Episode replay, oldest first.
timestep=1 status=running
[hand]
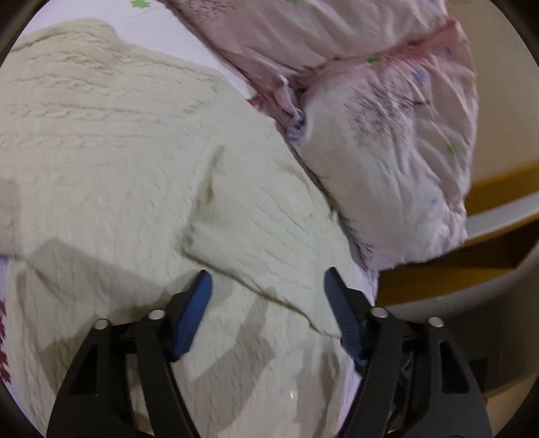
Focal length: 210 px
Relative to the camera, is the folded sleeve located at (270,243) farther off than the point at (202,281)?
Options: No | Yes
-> Yes
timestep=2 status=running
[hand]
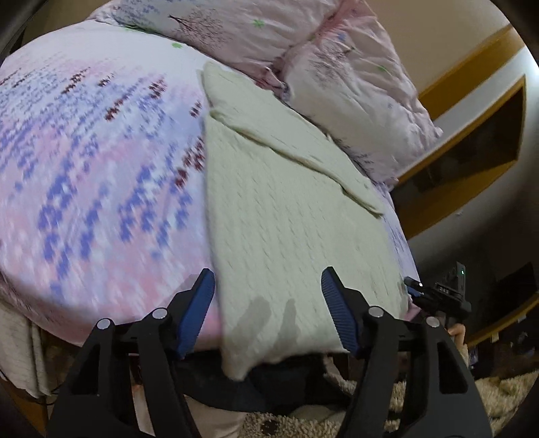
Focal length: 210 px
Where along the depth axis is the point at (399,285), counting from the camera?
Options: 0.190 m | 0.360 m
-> 0.360 m
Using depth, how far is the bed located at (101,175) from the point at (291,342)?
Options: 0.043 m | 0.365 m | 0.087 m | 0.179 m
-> 0.179 m
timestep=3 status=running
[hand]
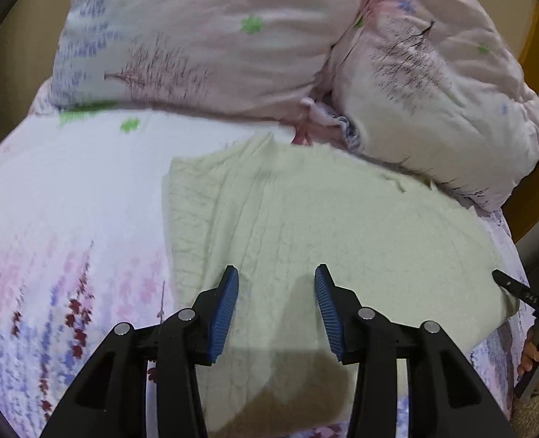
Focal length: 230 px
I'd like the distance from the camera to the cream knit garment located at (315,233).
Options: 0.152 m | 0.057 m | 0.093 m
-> 0.152 m
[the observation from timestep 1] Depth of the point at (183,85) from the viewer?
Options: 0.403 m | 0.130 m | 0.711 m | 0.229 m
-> 0.130 m
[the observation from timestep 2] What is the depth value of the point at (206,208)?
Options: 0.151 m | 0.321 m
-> 0.151 m
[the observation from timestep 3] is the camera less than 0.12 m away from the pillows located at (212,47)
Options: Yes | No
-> No
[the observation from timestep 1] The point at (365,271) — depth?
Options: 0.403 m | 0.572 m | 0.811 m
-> 0.572 m
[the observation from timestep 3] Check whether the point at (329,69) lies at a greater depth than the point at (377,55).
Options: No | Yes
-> Yes
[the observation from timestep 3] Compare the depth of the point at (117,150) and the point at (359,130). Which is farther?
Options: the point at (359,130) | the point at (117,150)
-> the point at (359,130)
